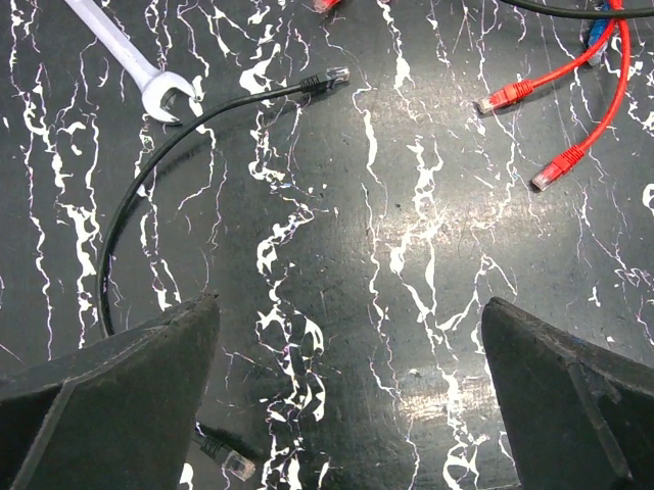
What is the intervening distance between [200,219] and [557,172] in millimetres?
294

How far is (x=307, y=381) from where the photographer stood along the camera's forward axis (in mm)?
348

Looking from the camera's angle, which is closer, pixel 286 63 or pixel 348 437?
pixel 348 437

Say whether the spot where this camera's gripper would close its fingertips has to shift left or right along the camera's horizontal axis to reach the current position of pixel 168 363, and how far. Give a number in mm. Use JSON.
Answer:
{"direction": "left", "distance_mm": 47}

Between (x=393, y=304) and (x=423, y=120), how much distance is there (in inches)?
6.13

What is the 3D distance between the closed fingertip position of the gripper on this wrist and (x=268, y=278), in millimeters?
220

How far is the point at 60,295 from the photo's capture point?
37.6cm

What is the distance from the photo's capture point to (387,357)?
34.5 cm

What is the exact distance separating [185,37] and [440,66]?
22.5cm

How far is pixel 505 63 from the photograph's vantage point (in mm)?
369

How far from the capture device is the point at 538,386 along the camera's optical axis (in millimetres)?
101

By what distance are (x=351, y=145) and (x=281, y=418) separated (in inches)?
8.93

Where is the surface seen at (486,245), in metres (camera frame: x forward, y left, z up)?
(0.350, -0.130, -0.001)

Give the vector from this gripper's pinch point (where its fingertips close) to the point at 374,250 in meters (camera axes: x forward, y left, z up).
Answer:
(0.208, -0.032, 0.014)

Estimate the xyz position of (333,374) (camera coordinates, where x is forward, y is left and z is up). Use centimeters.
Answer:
(34.7, -0.6, -10.2)

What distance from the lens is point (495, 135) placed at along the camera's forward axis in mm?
361

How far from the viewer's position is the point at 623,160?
348 millimetres

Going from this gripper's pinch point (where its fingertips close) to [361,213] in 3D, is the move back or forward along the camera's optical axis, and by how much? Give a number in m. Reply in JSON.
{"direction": "forward", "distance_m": 0.213}

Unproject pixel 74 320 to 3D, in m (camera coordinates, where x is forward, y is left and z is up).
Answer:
(0.372, 0.206, -0.062)

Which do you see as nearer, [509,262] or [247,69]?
[509,262]

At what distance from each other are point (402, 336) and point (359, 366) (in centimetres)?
4.1

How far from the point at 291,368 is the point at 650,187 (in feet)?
1.073

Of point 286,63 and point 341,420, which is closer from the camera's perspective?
point 341,420

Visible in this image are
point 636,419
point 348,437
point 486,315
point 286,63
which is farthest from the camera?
point 286,63

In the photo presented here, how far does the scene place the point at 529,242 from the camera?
0.347 metres

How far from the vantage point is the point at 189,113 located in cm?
38.6

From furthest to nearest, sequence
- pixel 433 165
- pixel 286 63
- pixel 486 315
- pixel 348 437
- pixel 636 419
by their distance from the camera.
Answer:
pixel 286 63 > pixel 433 165 > pixel 348 437 > pixel 486 315 > pixel 636 419
